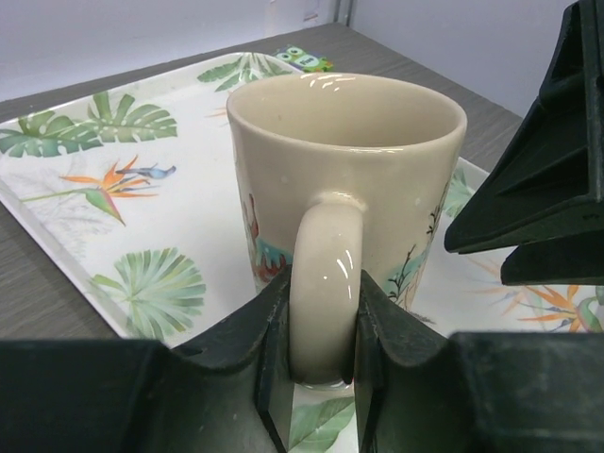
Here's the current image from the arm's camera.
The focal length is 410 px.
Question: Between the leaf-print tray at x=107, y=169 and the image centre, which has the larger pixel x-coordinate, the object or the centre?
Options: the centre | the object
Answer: the centre

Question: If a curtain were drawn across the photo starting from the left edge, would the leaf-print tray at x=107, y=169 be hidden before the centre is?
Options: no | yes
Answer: yes

